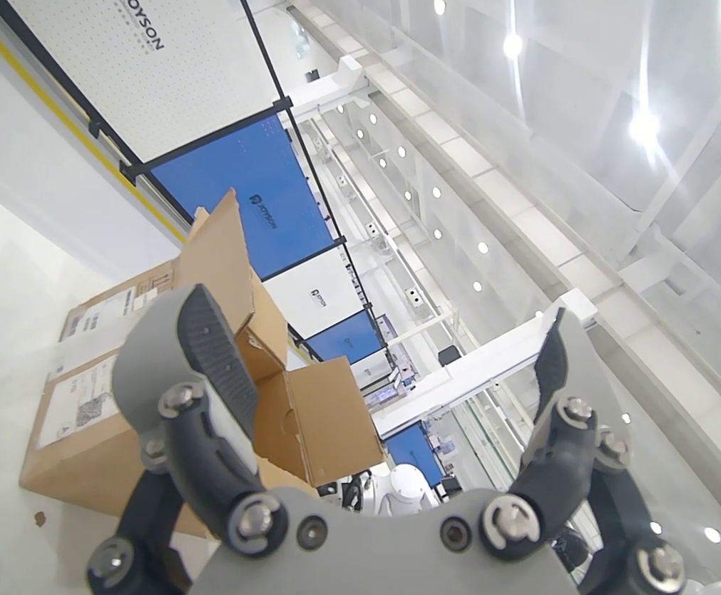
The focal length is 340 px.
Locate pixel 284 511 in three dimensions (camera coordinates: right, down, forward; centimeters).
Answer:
(-1.4, 4.0, 6.4)

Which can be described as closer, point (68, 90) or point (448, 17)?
point (68, 90)

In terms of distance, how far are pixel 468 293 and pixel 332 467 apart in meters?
6.956

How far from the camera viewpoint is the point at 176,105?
2102 millimetres

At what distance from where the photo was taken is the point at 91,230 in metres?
1.734

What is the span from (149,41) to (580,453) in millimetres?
2546

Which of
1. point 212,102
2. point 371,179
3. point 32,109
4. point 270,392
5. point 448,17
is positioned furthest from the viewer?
point 371,179

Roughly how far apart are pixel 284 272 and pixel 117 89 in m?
2.070

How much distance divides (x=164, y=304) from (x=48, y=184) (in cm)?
207.2

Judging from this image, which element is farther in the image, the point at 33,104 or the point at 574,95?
the point at 574,95

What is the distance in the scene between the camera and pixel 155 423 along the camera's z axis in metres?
0.081

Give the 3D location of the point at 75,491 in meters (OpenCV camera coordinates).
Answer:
(-0.258, 0.175, 0.307)

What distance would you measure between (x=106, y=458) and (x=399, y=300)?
712.4 cm

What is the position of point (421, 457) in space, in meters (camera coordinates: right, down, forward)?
(1.214, 3.168, 6.637)

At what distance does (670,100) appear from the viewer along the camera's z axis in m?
3.046

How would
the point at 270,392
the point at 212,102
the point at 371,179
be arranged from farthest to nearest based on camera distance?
the point at 371,179 → the point at 212,102 → the point at 270,392

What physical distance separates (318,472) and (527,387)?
690.6 cm

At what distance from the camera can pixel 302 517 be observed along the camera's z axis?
0.063 m

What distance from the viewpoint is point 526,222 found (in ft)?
17.028

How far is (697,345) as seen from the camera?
386.4cm

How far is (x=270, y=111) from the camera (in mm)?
2343

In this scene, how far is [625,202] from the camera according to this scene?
13.235ft
